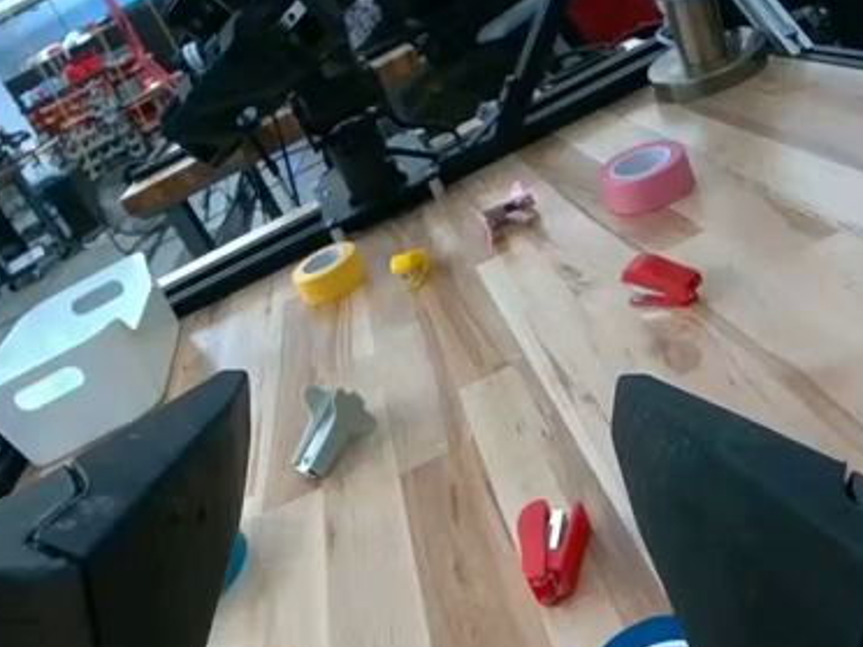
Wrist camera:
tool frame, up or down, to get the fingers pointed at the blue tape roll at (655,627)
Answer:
down
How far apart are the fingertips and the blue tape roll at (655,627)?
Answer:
165 millimetres
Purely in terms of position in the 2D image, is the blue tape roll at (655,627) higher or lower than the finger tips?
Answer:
lower
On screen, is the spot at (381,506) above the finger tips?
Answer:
no
